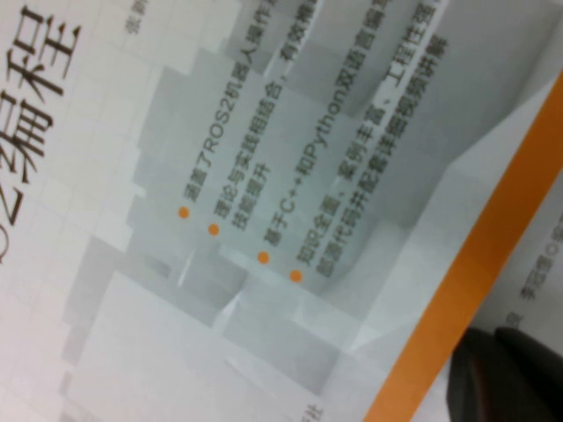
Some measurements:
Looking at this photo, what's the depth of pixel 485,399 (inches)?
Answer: Roughly 3.5 inches.
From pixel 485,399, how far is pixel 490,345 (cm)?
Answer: That's roughly 1.8 centimeters.
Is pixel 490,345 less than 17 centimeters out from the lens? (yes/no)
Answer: Yes
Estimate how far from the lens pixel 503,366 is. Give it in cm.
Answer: Roughly 9.5 centimeters from the viewpoint.
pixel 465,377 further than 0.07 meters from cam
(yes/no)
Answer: Yes
